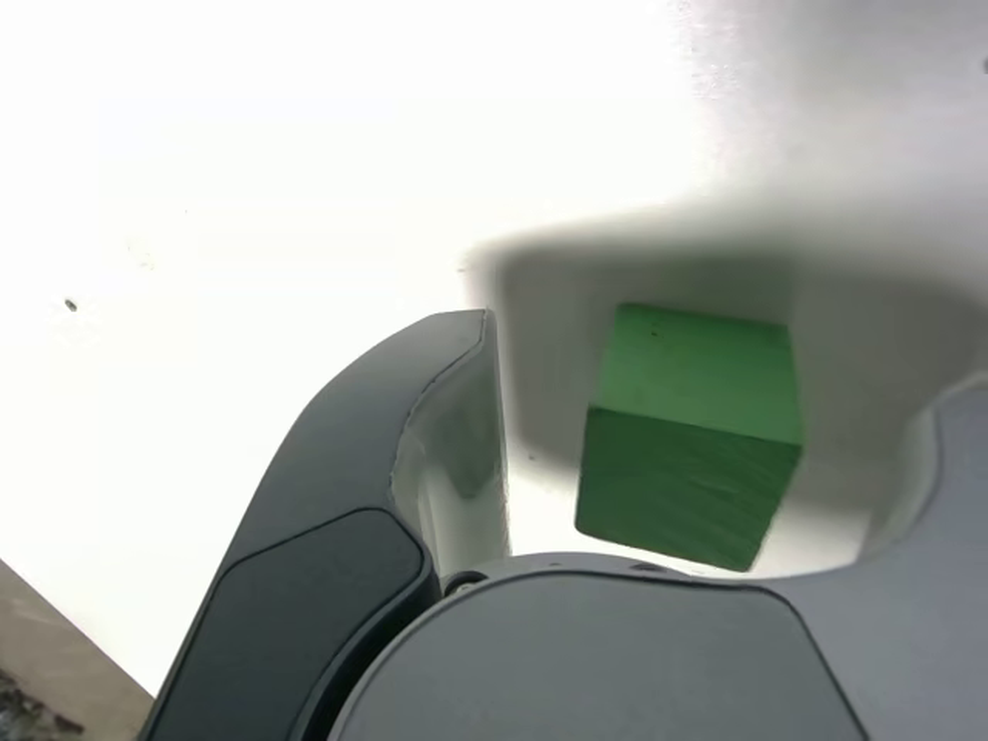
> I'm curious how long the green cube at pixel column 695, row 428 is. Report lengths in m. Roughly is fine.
I'd say 0.05 meters.
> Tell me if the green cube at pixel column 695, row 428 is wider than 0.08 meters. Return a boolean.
false
